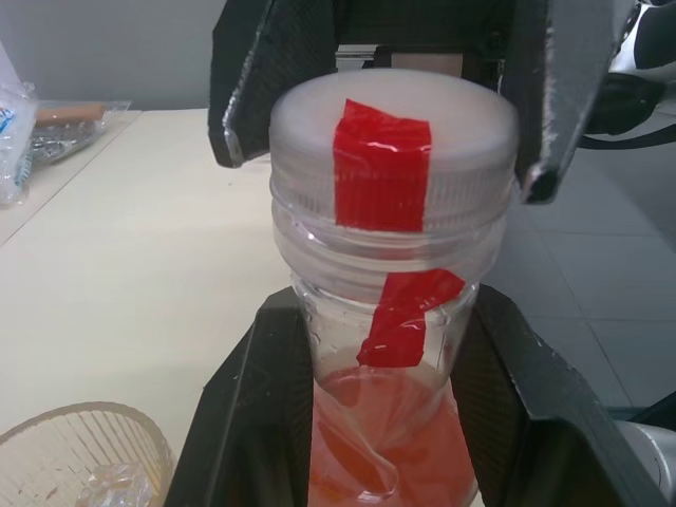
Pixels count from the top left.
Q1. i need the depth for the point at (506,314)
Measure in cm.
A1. approx. 7.0 centimetres

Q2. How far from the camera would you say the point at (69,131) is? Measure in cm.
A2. approx. 52.1 centimetres

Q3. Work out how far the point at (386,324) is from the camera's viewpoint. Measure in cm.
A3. approx. 6.1 centimetres

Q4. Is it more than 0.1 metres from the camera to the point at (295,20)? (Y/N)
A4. N

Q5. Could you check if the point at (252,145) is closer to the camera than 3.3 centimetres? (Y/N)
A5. N

